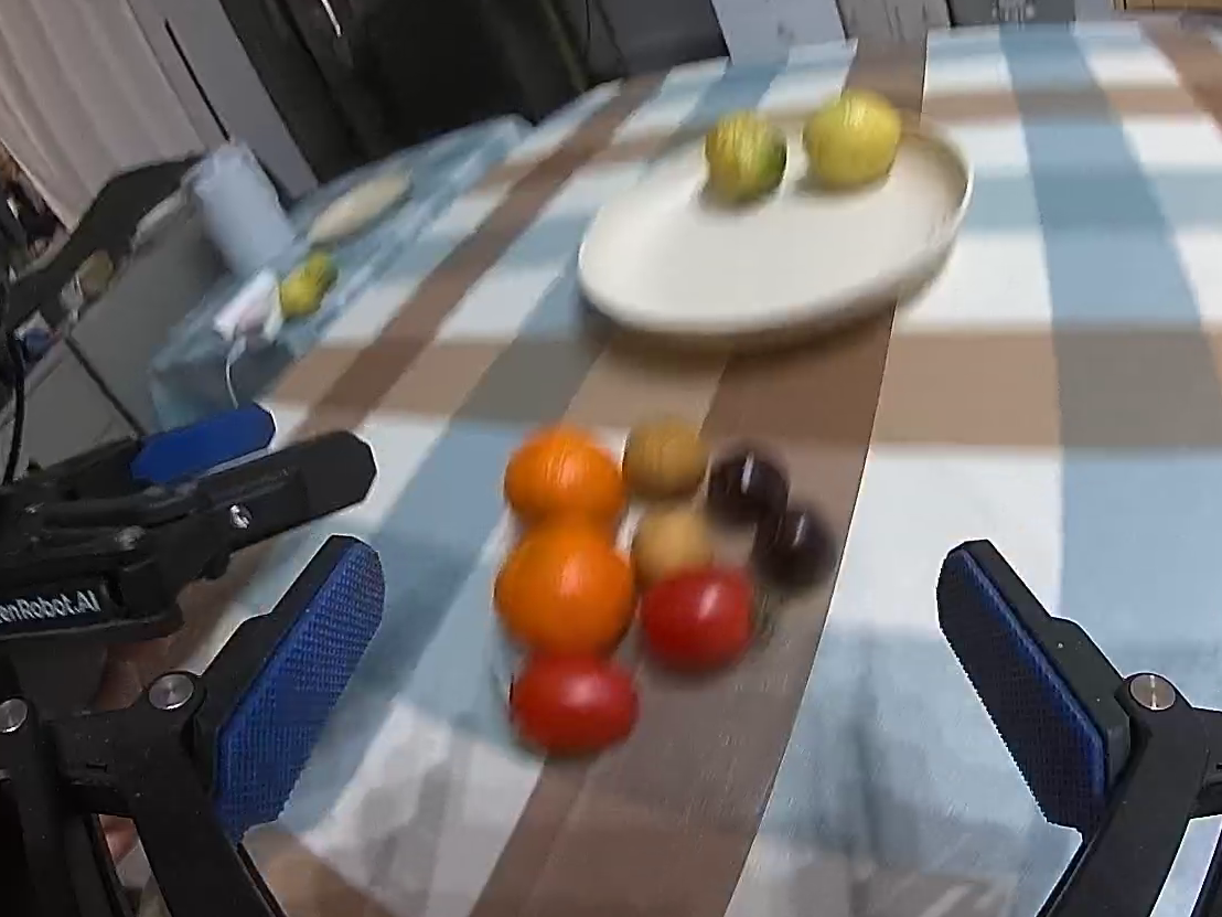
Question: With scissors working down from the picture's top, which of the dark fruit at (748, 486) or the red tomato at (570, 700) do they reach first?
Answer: the dark fruit

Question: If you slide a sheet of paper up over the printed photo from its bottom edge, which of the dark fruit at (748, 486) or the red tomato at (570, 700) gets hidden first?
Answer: the red tomato

